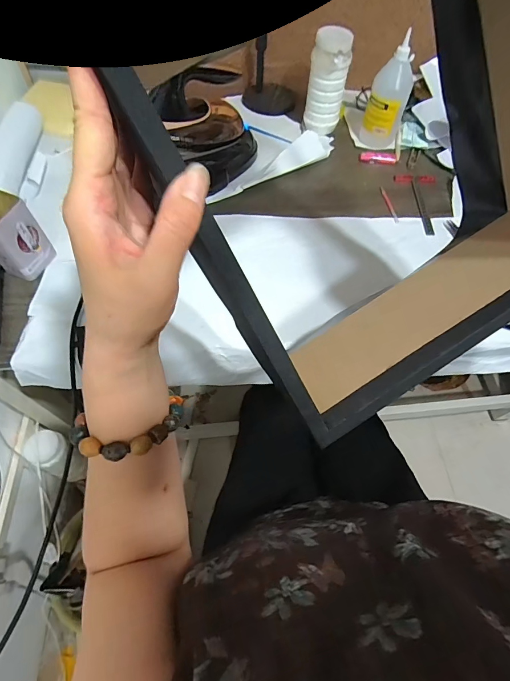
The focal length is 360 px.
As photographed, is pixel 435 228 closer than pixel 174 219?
No

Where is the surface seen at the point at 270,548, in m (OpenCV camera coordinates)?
(0.011, 0.157, 0.272)

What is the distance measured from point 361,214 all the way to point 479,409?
0.822 m

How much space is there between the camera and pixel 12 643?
26.33 inches

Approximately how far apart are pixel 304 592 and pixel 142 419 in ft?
0.507

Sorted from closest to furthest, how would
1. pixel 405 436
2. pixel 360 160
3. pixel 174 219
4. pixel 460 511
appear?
pixel 174 219 → pixel 460 511 → pixel 360 160 → pixel 405 436

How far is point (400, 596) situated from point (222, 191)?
0.683 metres

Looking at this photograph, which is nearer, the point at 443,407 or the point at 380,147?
the point at 380,147

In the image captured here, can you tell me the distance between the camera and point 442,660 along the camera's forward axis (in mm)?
165

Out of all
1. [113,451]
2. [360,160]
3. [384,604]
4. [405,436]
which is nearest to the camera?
[384,604]

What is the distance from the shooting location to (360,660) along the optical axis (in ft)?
0.599

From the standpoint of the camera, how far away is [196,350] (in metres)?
0.543

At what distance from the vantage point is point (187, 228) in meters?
0.177

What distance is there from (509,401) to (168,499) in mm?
1172

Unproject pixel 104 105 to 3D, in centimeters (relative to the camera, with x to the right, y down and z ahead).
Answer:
(-7.3, -11.3, 17.3)

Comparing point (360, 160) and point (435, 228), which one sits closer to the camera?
point (435, 228)

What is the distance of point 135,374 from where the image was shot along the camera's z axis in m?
0.236

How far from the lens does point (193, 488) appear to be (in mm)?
1086

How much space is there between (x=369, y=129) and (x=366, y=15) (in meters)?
0.261

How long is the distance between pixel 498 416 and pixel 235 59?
51.31 inches

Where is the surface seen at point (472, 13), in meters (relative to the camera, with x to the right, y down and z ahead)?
(0.197, -0.296, 0.325)

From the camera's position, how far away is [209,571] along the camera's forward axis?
276 mm

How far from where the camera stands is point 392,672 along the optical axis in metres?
0.171
